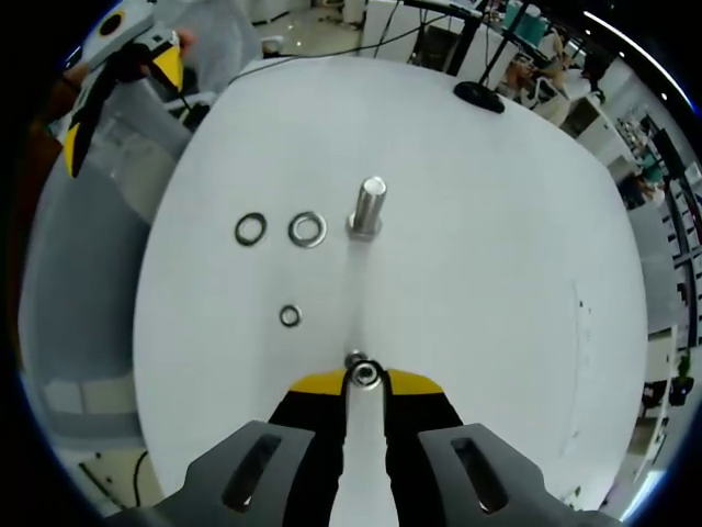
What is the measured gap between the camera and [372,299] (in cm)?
19.8

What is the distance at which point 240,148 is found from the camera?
23.0 cm

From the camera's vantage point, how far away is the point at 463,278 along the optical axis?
0.21 meters

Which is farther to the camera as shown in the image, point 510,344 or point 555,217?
point 555,217

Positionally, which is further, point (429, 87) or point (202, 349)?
point (429, 87)

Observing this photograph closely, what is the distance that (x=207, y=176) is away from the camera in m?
0.22

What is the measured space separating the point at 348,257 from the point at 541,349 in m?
0.25

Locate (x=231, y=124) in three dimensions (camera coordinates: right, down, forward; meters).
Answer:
(-0.176, -0.200, 0.242)

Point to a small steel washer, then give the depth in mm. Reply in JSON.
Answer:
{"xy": [364, 376], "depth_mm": 123}

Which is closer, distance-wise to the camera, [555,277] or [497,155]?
[555,277]

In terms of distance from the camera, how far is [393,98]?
0.927ft

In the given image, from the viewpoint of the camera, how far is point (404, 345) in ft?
0.62

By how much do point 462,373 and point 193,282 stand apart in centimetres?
27.0

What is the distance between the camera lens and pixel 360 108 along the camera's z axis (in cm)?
26.7

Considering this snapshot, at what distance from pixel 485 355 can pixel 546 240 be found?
0.623 feet

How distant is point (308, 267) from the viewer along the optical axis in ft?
0.66

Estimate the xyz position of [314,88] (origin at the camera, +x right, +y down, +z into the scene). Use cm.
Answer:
(-6.9, -27.8, 27.5)

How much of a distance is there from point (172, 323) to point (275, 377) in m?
0.12
